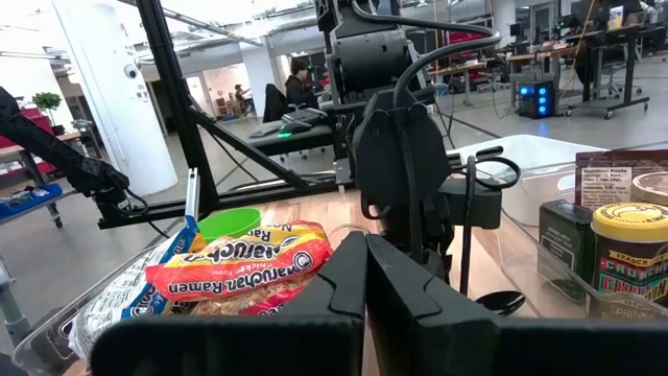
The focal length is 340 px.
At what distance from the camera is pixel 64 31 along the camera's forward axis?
3235 mm

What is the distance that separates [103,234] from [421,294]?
400.7cm

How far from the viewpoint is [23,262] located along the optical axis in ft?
9.874

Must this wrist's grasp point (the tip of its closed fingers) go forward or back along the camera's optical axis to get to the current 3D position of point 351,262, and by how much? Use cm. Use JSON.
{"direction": "back", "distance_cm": 2.9}

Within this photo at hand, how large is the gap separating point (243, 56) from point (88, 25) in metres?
2.026

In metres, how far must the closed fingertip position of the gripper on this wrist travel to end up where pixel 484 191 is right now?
0.219

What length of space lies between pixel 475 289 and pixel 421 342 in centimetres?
35.6

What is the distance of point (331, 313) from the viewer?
59 mm

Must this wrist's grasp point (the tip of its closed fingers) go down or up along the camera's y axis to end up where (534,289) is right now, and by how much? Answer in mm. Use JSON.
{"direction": "down", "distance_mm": 86}

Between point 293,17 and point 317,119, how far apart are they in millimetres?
4349

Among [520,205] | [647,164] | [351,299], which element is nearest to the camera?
[351,299]

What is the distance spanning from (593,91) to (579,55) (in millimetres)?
509

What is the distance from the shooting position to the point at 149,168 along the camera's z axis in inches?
146.95

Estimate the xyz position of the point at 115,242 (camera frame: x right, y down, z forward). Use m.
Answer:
(-1.993, 0.471, 3.065)

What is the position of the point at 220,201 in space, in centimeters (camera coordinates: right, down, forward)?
(-27.1, 2.4, 80.8)

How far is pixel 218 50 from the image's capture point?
4955mm

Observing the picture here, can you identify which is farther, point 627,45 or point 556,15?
point 556,15

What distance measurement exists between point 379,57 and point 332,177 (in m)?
0.564

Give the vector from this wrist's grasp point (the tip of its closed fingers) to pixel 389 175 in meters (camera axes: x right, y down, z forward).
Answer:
(0.026, -0.028, 0.114)

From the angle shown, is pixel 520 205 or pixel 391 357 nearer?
pixel 391 357

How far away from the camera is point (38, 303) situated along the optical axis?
2.289 metres

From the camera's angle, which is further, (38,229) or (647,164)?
(38,229)

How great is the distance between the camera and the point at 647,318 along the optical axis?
25.1cm

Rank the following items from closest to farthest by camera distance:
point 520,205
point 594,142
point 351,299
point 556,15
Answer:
point 351,299
point 520,205
point 594,142
point 556,15

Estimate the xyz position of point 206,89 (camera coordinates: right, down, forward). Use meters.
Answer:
(-1.865, -1.475, 4.913)

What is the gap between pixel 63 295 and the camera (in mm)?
2336

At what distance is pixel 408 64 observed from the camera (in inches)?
10.89
